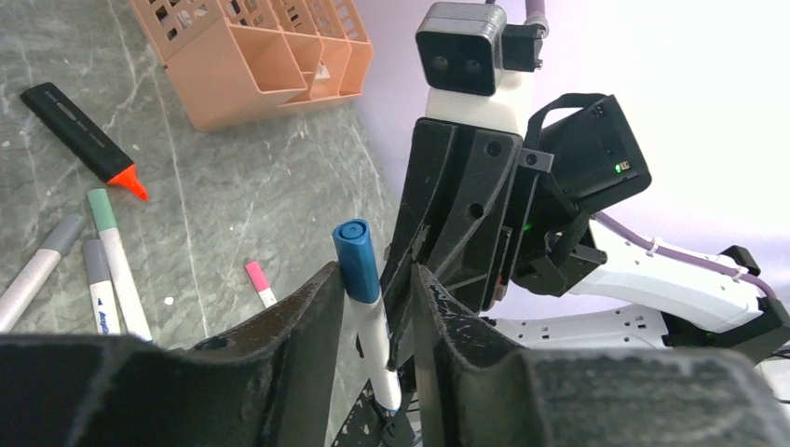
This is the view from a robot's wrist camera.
the blue cap at <352, 233> range from camera ... 12.8 centimeters
the pink-ended pen range from camera ... 39.7 centimeters
side shift to align with the pink-ended pen ... Left by 13.1 centimeters
sideways move to the blue cap at <352, 233> ... Left by 0.7 centimeters
